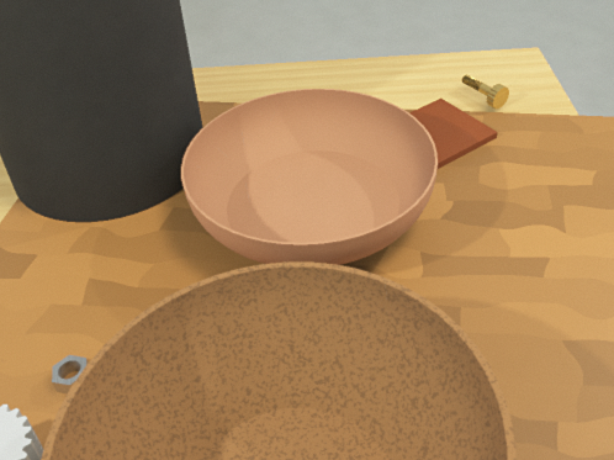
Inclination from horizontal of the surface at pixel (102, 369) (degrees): 78
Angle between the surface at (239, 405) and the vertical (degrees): 45
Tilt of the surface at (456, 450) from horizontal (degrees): 55
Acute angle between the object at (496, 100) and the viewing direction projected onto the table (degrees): 33
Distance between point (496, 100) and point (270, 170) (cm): 14.2
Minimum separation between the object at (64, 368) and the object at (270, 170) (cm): 7.0
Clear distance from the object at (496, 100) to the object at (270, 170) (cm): 7.6
